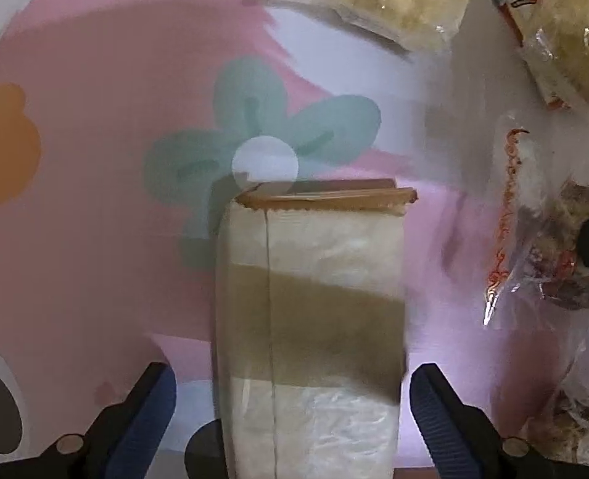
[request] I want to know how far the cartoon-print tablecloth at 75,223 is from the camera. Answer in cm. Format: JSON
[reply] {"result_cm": 10.8}
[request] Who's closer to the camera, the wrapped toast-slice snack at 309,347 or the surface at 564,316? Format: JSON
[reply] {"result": "wrapped toast-slice snack at 309,347"}
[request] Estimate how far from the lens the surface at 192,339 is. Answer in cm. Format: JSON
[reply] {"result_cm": 11.1}
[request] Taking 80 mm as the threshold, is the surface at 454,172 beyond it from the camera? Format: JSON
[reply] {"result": true}
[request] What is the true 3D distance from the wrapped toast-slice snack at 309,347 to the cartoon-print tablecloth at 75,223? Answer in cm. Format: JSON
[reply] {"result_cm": 8.3}
